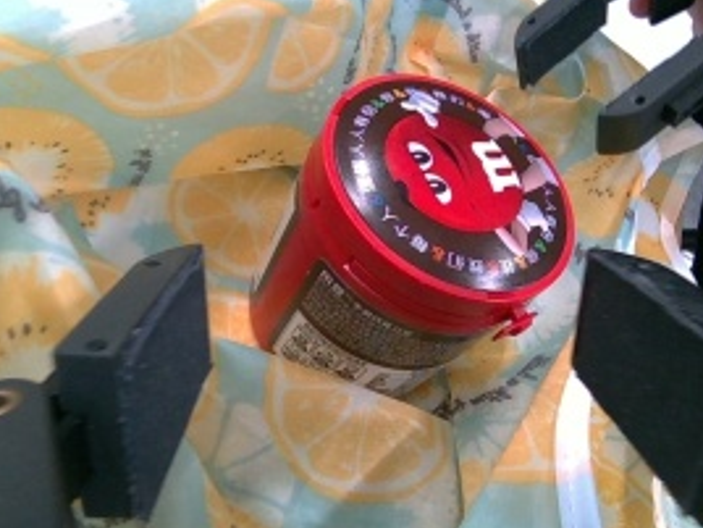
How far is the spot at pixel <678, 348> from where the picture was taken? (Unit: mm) 81 mm
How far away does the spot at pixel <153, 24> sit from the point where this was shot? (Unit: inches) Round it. 6 in
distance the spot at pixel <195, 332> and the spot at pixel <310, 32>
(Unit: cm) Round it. 11 cm
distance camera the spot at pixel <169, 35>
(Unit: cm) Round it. 15 cm
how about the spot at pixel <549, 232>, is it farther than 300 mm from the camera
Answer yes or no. No
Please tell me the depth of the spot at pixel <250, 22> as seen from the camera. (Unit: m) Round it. 0.16 m
